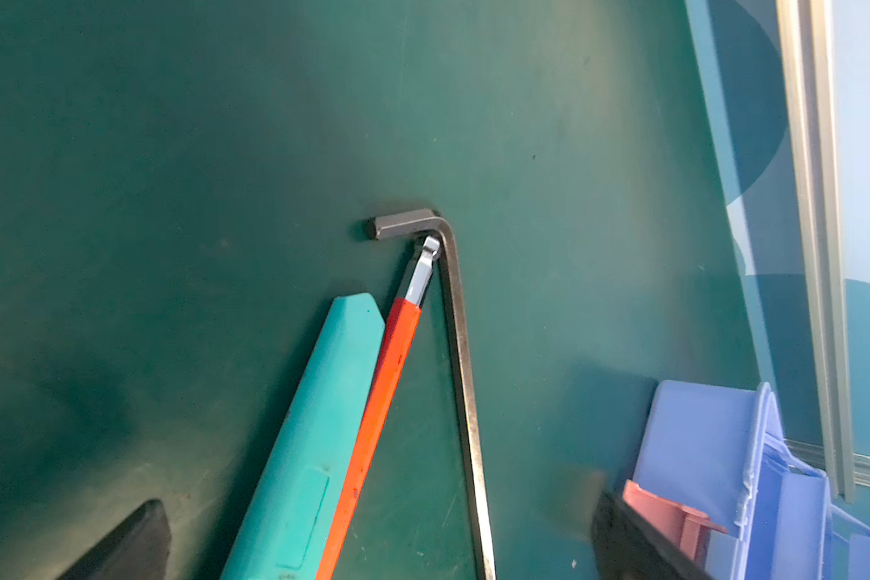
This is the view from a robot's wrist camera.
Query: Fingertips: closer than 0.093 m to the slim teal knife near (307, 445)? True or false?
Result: True
